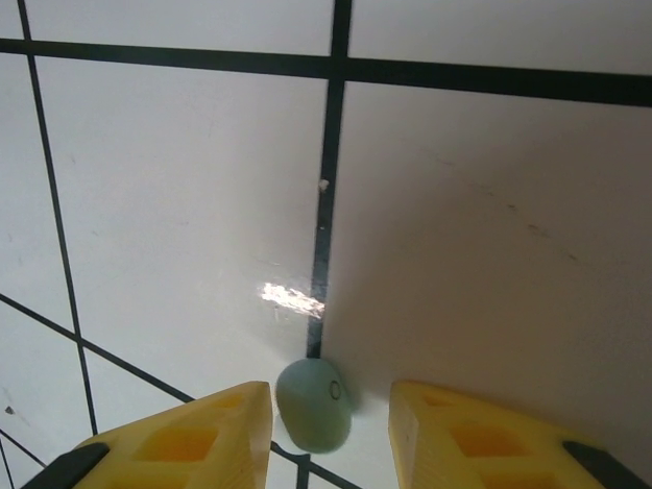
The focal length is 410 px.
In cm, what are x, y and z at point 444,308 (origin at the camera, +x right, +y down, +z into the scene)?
(2.3, 1.2, 7.9)

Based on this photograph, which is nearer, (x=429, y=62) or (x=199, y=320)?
(x=429, y=62)

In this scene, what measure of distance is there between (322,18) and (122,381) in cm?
13.7

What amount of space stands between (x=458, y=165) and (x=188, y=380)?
10.3 centimetres

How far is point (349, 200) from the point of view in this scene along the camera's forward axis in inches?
3.24

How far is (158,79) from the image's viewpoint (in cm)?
9.7

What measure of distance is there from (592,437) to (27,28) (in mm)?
168

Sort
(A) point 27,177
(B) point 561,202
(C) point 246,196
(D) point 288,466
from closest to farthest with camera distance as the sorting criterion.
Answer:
(B) point 561,202 → (C) point 246,196 → (D) point 288,466 → (A) point 27,177

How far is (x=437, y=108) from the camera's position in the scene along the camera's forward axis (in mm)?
69

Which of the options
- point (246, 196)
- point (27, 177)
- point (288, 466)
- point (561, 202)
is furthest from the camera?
point (27, 177)

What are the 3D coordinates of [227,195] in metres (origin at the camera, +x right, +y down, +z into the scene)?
(-0.023, -0.012, 0.097)

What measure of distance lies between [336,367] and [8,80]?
0.13m

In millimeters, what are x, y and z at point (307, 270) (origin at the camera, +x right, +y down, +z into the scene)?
(-4, 6, 93)

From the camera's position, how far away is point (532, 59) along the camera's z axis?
6.1 centimetres

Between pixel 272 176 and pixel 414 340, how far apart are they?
46 mm

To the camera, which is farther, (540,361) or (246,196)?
(246,196)

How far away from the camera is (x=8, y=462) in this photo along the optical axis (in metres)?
0.24

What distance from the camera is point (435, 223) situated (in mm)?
75

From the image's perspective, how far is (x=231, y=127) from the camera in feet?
0.30

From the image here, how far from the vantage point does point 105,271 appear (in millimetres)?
132

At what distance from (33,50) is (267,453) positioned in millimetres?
126

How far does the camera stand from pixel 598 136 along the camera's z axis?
0.196ft

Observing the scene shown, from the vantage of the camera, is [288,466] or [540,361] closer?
[540,361]
